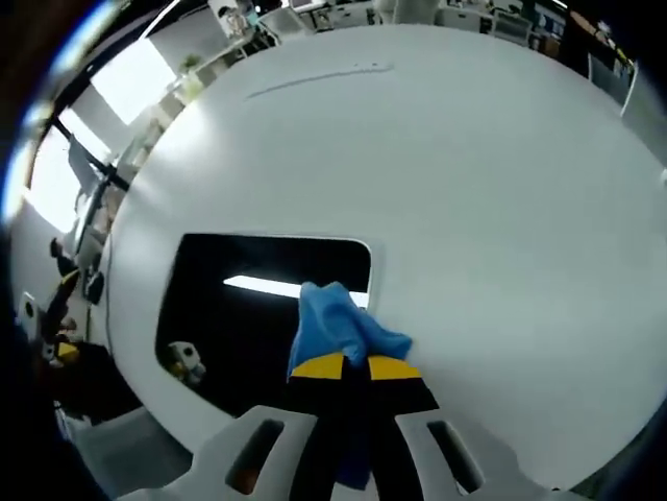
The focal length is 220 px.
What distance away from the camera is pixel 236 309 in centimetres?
16.2

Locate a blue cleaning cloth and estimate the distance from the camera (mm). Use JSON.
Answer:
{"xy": [339, 329], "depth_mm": 112}

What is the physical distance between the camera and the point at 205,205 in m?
0.229

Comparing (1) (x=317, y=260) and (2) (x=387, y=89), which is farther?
(2) (x=387, y=89)

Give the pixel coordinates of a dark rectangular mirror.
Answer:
[250,303]

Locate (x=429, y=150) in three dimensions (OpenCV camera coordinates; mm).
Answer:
(81, -100, 182)

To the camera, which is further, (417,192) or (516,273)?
(417,192)

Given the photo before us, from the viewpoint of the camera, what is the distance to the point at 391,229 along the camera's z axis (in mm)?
162

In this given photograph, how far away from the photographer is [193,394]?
14.6 cm

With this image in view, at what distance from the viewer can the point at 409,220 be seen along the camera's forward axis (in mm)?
161

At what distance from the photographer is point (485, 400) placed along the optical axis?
10.2cm

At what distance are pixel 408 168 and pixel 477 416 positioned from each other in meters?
0.206

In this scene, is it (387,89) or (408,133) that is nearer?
(408,133)

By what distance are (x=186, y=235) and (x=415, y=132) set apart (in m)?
0.285

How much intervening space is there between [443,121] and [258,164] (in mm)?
218

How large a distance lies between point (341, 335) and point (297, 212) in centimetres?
11.8

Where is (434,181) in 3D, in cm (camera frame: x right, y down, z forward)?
(7.5, -6.4, 16.9)

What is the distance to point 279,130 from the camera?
24.8 cm

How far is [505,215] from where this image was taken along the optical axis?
144 mm
